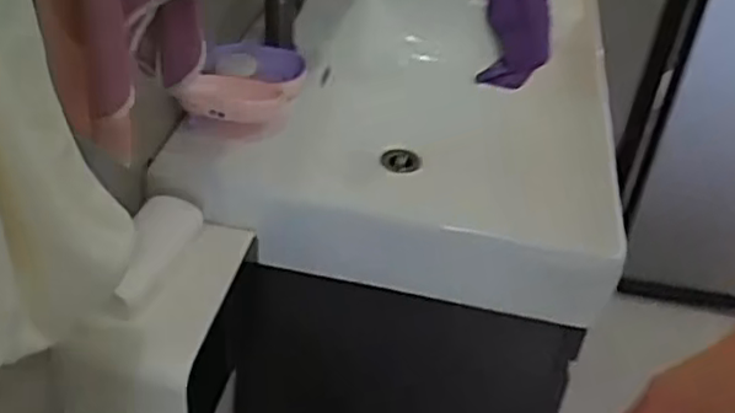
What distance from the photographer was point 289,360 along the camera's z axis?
101.1 centimetres

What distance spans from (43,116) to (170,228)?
1.218 ft

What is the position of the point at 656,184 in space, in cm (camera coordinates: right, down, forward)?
(60.0, -4.7, 172.2)

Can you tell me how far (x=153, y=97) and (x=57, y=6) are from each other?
0.559 feet

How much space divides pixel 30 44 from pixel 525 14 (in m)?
1.095

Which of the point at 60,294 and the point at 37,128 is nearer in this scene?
the point at 37,128

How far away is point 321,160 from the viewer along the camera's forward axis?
1189mm

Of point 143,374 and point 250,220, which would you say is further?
point 250,220

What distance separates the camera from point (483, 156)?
1426mm

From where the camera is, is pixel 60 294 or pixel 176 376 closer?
pixel 60 294

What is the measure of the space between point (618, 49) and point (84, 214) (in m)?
1.267

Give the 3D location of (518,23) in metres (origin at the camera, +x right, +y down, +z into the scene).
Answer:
(0.257, -0.316, 1.381)

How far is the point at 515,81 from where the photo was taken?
1.402 m

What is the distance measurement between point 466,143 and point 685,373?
33.81 inches

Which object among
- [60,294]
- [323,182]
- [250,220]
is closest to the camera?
[60,294]

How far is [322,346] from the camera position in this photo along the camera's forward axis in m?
0.999

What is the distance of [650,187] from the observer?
171.1cm

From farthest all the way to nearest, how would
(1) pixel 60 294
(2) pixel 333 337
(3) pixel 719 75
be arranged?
(3) pixel 719 75 > (2) pixel 333 337 > (1) pixel 60 294

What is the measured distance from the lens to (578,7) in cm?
144.3

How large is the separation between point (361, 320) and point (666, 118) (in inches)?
36.87

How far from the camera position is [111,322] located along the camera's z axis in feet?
2.345

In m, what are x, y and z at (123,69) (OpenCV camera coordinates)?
(-0.207, -0.116, 0.646)

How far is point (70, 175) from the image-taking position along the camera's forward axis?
509 mm
